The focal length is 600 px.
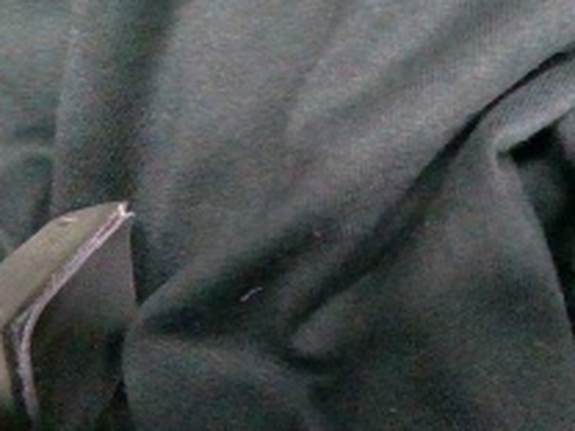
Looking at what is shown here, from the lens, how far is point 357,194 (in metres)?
0.083

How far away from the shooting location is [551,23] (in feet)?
0.264

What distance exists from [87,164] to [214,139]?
0.066ft

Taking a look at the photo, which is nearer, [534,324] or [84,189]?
[534,324]

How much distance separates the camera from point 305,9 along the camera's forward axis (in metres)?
0.089

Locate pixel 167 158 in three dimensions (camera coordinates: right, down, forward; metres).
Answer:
(-0.018, -0.009, 0.093)

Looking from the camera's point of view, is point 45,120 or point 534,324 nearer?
point 534,324

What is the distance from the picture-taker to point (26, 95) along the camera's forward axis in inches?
3.90

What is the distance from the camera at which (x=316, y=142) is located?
8.6 cm

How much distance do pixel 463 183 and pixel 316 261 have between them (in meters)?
0.023

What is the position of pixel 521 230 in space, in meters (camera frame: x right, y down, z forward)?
(0.031, 0.002, 0.077)

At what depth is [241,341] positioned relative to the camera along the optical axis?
87 mm

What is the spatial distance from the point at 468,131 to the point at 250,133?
0.104ft

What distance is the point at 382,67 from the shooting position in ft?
0.277

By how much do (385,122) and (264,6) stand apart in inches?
1.01

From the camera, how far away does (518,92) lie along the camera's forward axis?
83mm

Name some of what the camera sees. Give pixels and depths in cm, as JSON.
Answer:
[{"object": "dark cloth", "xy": [363, 183], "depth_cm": 8.3}]
